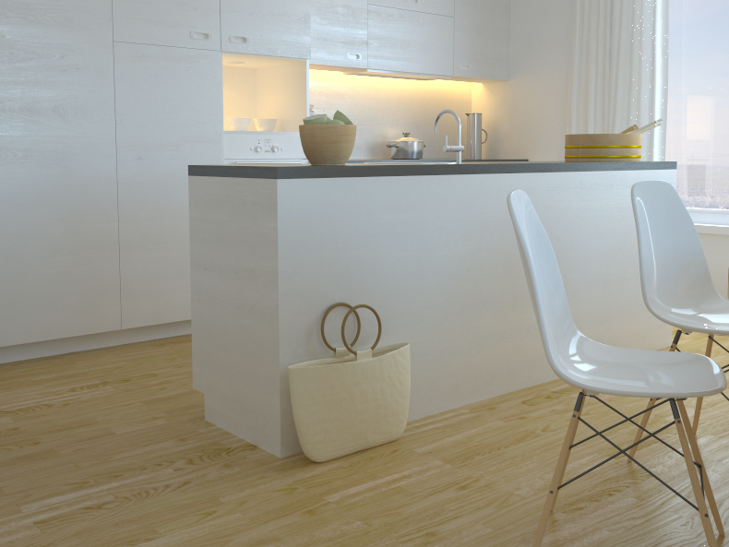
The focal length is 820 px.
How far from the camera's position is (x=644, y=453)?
107 inches

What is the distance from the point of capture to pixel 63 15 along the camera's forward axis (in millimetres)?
3839

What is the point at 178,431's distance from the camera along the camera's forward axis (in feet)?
9.78

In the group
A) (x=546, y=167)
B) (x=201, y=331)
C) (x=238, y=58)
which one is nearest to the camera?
(x=201, y=331)

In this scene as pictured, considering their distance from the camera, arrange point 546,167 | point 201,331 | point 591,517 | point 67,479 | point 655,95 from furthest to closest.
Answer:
1. point 655,95
2. point 546,167
3. point 201,331
4. point 67,479
5. point 591,517

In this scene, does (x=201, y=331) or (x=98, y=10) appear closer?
(x=201, y=331)

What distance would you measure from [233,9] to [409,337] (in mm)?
2343

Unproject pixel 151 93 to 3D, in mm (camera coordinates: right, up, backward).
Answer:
(-1093, 925, -4167)

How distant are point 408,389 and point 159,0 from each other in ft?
8.22

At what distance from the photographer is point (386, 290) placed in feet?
9.59

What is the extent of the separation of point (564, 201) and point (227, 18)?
2.12m

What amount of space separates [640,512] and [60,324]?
2859mm

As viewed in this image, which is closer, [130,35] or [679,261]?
[679,261]

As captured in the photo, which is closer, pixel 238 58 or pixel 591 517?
pixel 591 517

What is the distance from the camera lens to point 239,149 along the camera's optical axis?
179 inches

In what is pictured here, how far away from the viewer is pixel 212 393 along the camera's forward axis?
9.96ft

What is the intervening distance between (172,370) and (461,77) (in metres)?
3.21

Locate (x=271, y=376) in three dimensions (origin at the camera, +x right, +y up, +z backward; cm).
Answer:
(-30, -34, -271)

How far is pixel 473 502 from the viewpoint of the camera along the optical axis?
236 centimetres

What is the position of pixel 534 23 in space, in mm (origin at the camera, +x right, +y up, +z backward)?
(1259, 1849, -5920)

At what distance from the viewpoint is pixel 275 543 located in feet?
6.98

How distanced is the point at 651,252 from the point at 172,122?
2627 millimetres

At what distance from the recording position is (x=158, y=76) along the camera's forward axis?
4178 millimetres
